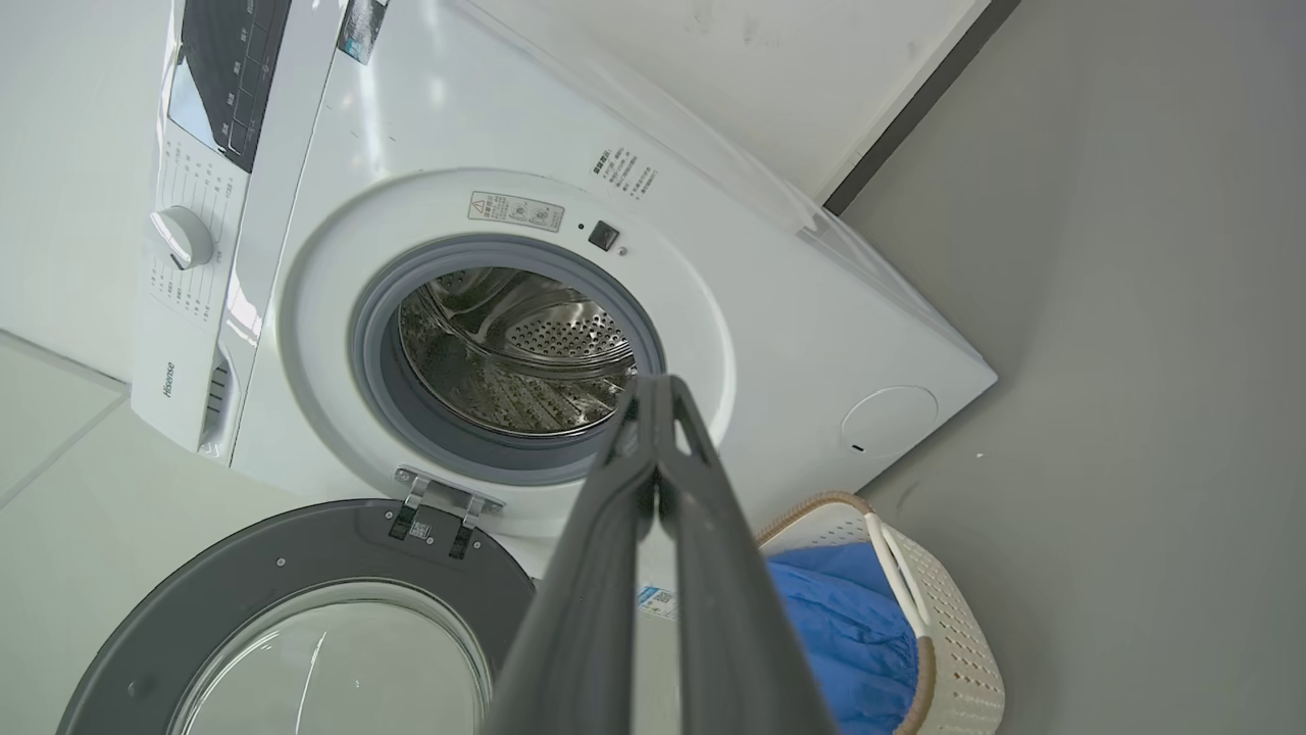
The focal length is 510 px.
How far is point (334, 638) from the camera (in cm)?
51.4
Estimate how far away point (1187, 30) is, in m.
0.549
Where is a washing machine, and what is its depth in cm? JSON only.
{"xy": [464, 236], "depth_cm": 46.3}
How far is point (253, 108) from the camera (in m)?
0.387
